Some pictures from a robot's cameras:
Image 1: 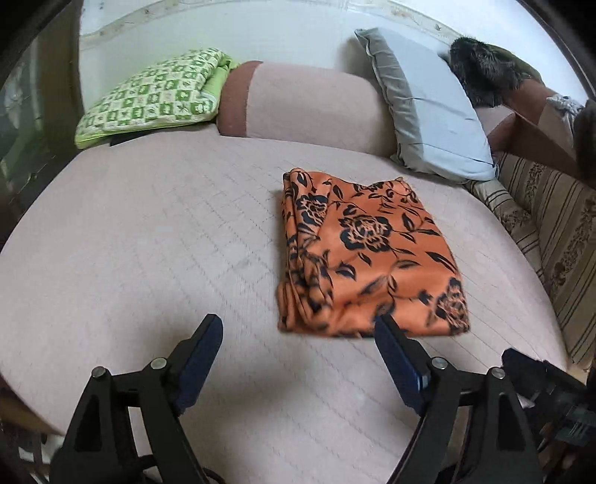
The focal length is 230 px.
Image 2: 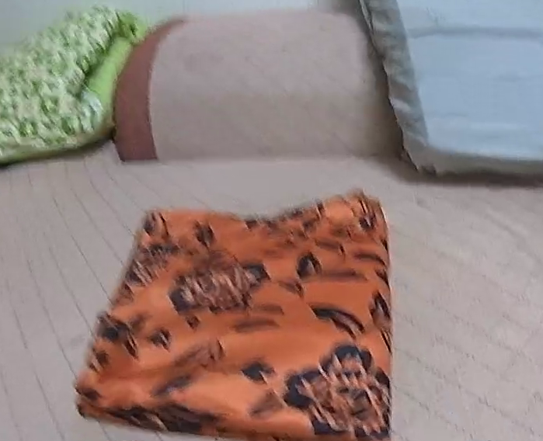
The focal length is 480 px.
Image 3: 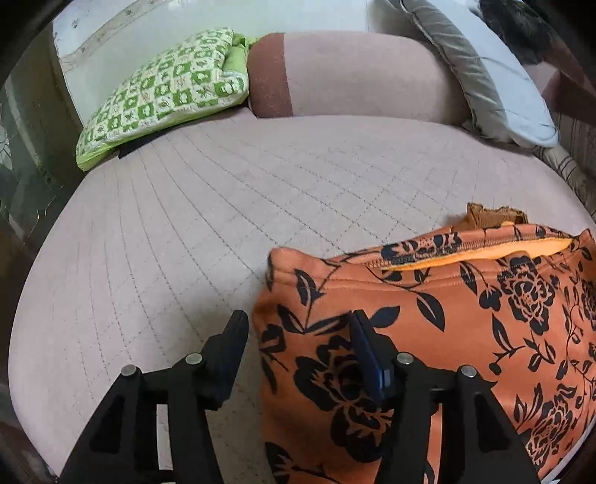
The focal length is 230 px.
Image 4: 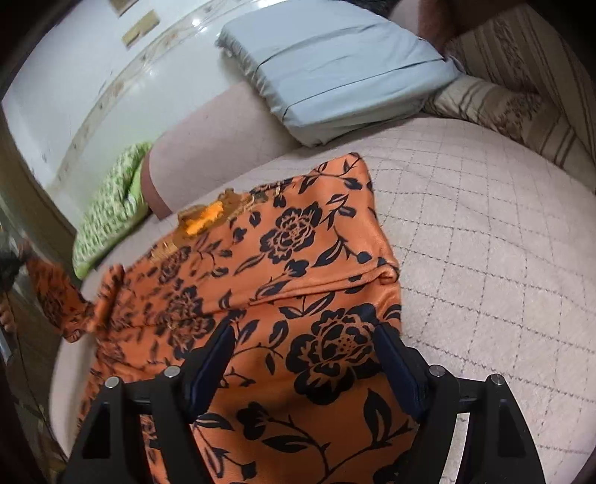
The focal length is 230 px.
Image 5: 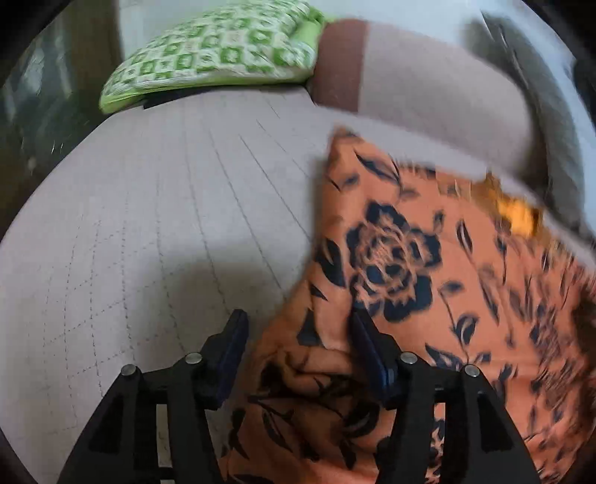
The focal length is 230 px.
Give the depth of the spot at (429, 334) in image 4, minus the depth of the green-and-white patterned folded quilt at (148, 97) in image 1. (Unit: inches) -11.1
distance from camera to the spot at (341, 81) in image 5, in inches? 13.0
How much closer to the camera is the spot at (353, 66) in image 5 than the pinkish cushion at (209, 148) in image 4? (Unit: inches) 6.2
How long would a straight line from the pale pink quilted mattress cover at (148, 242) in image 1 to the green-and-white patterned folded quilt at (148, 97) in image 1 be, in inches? 19.2
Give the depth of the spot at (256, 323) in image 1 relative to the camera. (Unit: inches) 9.3
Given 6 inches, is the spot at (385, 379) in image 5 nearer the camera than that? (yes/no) Yes
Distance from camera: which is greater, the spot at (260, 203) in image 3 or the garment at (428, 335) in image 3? spot at (260, 203) in image 3
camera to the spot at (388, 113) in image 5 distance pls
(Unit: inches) 13.6
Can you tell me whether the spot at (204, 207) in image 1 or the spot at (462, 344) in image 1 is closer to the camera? spot at (462, 344) in image 1
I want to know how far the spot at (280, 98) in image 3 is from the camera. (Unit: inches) 15.5
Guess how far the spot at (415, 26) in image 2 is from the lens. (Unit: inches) 25.0
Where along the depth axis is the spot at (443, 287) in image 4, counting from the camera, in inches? 6.1
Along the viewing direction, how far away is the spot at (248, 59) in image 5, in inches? 12.1
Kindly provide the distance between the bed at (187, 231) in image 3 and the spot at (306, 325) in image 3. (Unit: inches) 7.3
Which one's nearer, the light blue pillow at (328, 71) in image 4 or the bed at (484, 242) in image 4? bed
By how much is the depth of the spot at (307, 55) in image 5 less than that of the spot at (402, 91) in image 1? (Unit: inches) 4.7
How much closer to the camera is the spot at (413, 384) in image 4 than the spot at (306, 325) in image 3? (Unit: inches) 2.4
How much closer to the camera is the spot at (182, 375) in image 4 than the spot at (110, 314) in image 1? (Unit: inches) 4.9
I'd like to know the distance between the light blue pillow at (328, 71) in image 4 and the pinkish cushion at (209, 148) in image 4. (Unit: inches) 12.7
